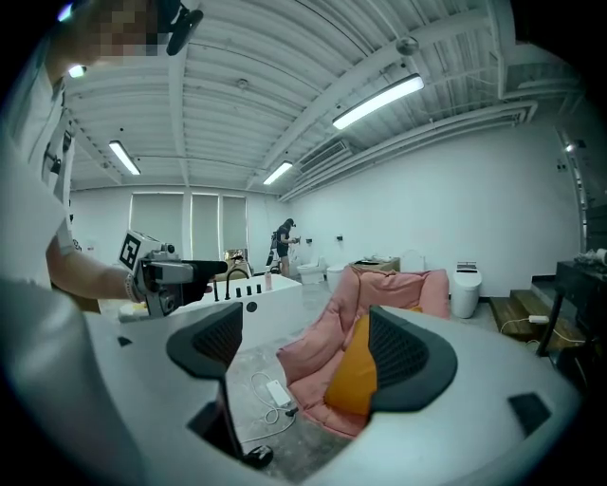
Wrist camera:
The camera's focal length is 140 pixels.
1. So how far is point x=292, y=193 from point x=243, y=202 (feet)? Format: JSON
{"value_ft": 5.2}
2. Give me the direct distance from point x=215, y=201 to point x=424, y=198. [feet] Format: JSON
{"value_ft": 16.3}
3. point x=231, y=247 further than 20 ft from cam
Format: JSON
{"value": false}
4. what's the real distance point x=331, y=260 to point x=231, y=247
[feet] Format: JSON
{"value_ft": 9.4}
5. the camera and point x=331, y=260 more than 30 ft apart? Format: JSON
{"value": false}
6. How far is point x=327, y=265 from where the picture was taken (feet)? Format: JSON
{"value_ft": 11.9}
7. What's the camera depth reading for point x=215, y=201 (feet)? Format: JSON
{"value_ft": 12.5}
